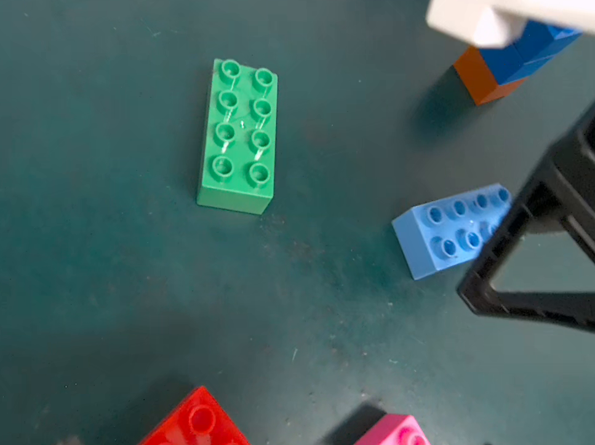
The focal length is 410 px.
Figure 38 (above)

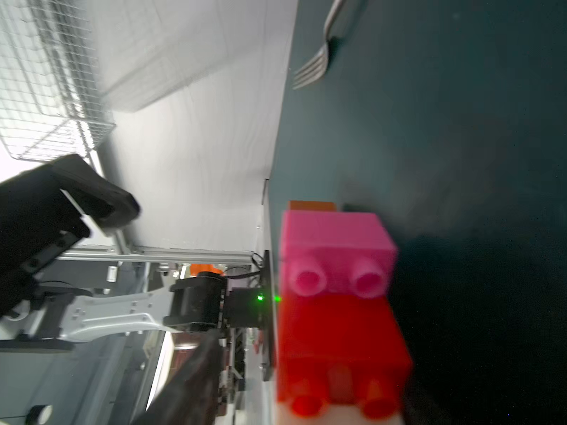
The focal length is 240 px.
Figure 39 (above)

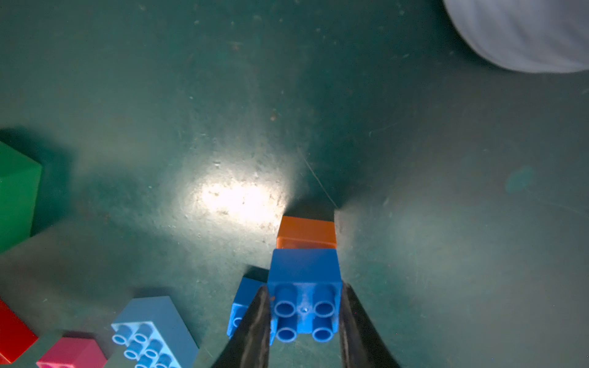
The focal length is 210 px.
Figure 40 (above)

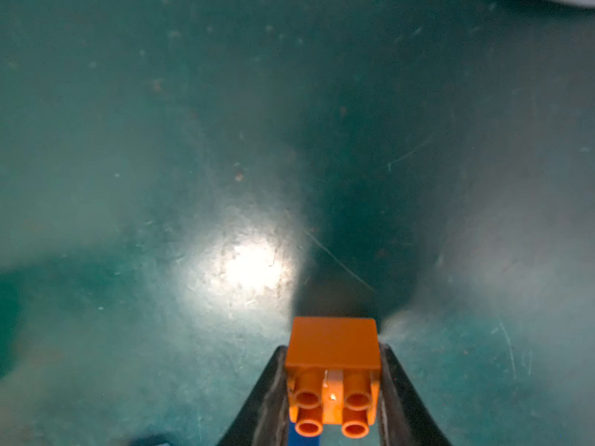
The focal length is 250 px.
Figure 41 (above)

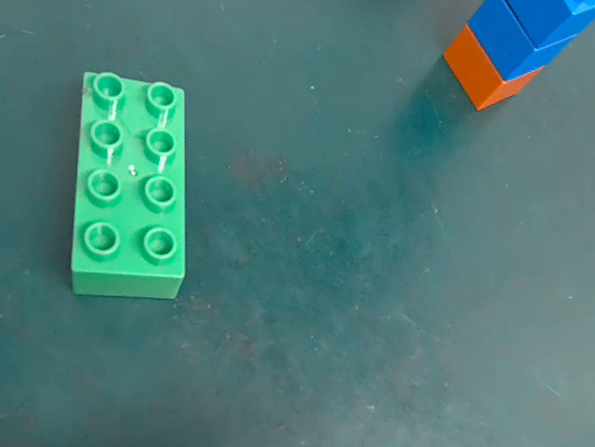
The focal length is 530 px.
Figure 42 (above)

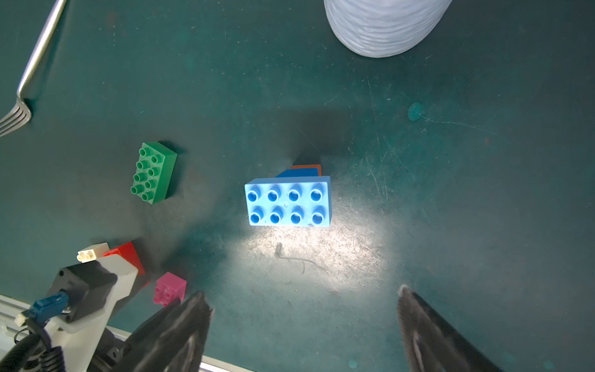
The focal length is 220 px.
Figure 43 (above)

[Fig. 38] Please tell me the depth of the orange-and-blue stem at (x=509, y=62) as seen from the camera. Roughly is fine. 25 centimeters
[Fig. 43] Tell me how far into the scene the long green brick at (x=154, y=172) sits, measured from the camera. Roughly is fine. 26 centimeters
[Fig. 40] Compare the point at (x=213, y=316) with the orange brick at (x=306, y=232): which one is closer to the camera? the orange brick at (x=306, y=232)
